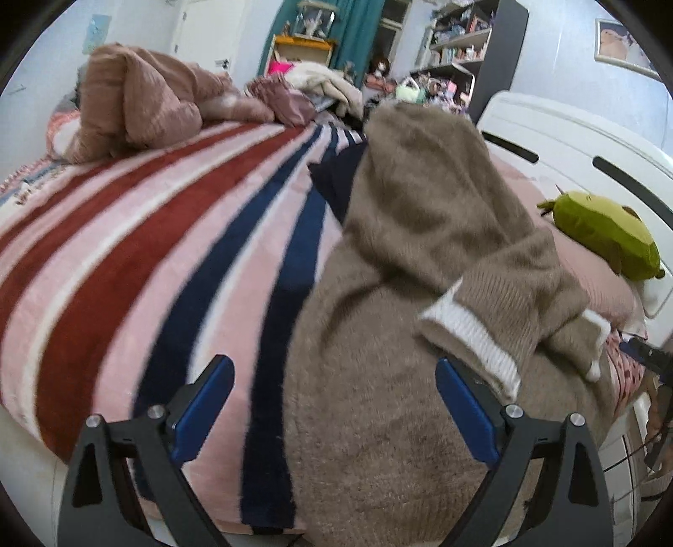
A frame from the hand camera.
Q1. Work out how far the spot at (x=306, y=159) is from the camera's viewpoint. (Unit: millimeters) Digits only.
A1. 547

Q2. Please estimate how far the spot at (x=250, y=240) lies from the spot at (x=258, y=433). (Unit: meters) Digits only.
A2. 0.185

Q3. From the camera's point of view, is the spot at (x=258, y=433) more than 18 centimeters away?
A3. no

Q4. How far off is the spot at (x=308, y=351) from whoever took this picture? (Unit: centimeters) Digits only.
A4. 14.9

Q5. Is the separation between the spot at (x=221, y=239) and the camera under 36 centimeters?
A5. yes

